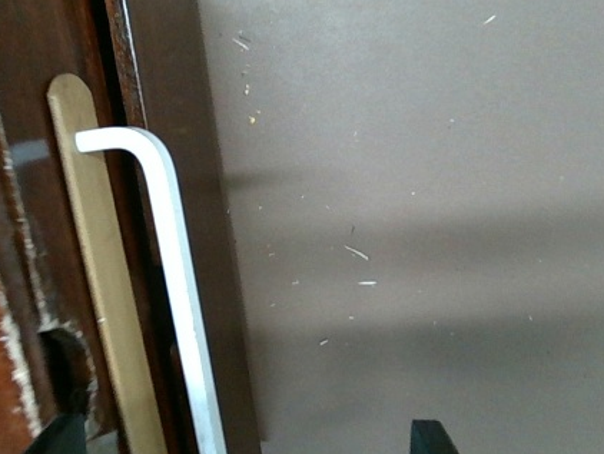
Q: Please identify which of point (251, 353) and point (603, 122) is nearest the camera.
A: point (603, 122)
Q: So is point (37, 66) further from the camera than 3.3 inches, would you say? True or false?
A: true
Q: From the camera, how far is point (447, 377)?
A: approximately 14.3 inches
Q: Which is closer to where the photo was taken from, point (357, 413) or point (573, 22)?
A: point (573, 22)
